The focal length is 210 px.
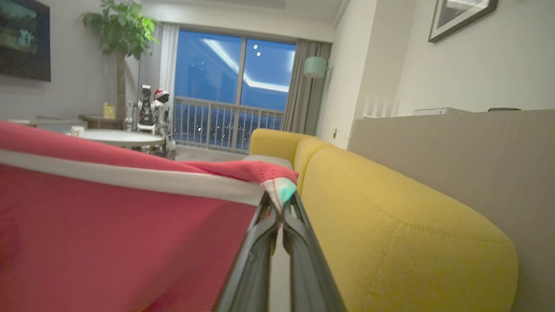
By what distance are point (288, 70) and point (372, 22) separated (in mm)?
2264

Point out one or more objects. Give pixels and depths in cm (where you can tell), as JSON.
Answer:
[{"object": "window", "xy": [234, 74]}, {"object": "mint lamp", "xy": [315, 66], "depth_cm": 280.2}, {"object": "backrest", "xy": [390, 225], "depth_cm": 38.9}, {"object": "green plant", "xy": [119, 28], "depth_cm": 248.9}]

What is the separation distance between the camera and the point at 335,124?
2169mm

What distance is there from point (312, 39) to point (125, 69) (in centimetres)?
275.1

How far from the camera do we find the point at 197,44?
3.541 meters

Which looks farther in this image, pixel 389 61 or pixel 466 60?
pixel 389 61

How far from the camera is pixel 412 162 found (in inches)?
31.18

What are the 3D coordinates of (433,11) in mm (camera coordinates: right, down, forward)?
(921, -968, 1218)

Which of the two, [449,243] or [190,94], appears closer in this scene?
[449,243]

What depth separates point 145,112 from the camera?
2490mm

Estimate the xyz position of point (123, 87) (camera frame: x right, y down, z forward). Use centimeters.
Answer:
(-210.8, -117.8, 285.6)

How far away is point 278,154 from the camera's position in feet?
8.828

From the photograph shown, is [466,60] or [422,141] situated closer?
[422,141]

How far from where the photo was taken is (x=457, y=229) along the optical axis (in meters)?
0.354

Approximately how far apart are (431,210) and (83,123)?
3109 millimetres

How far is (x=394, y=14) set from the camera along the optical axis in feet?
4.696

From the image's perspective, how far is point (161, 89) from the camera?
3276 mm

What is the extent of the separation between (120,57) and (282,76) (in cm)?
232.5
